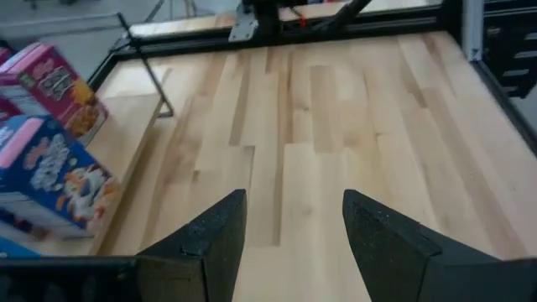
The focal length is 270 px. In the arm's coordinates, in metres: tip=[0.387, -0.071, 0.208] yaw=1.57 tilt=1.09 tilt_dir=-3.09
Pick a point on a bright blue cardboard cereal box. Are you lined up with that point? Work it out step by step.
Bright blue cardboard cereal box: pixel (59, 188)
Going straight down, the gripper lands: below the image
Error right in the image ≈ -0.222 m
Error up in the image ≈ 0.086 m
Image right, in the arm's axes = (cos(yaw), sin(yaw)) = (cos(1.57), sin(1.57)) = (0.001, 1.000)
Image up, in the arm's axes = (-sin(yaw), cos(yaw)) = (-1.000, 0.001)
Move = error right · image right + error up · image up = -0.222 · (0.001, 1.000) + 0.086 · (-1.000, 0.001) = (-0.086, -0.222) m
Goal = tip + move = (0.387, -0.071) + (-0.086, -0.222) = (0.301, -0.293) m
Distance to move = √((-0.086)² + (-0.222)²) = 0.238 m
Lined up (within 0.02 m)? 0.238 ≥ 0.02, so no
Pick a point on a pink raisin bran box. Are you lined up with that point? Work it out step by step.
Pink raisin bran box: pixel (44, 87)
Going straight down, the gripper lands: below the image
Error right in the image ≈ -0.301 m
Error up in the image ≈ 0.225 m
Image right, in the arm's axes = (cos(yaw), sin(yaw)) = (cos(1.57), sin(1.57)) = (0.001, 1.000)
Image up, in the arm's axes = (-sin(yaw), cos(yaw)) = (-1.000, 0.001)
Move = error right · image right + error up · image up = -0.301 · (0.001, 1.000) + 0.225 · (-1.000, 0.001) = (-0.225, -0.301) m
Goal = tip + move = (0.387, -0.071) + (-0.225, -0.301) = (0.162, -0.372) m
Distance to move = √((-0.225)² + (-0.301)²) = 0.376 m
Lined up (within 0.02 m)? 0.376 ≥ 0.02, so no
